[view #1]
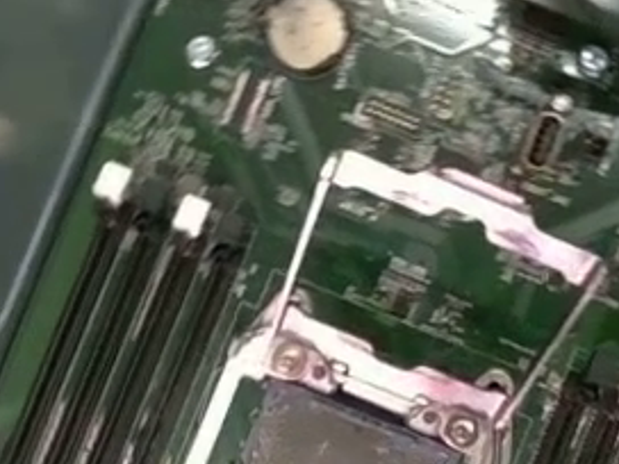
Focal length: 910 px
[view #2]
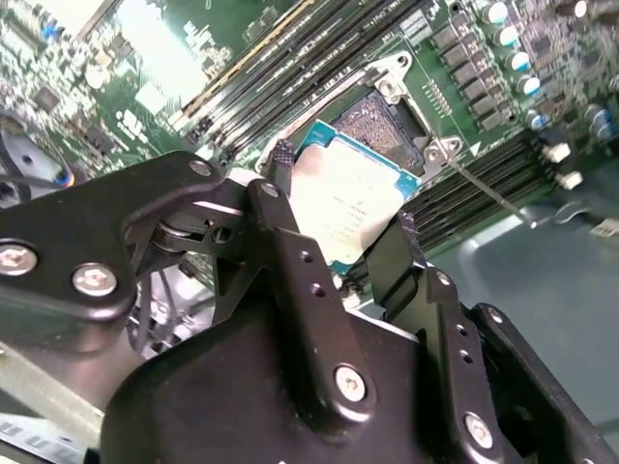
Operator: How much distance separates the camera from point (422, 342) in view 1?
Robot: ~0.229 metres
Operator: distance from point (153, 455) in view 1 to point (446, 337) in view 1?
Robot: ~0.080 metres
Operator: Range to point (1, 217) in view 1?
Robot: ~0.205 metres
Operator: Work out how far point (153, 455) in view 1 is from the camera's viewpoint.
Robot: ~0.230 metres
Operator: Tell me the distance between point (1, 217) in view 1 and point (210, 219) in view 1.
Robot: ~0.047 metres
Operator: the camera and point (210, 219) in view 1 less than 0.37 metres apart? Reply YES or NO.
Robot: YES
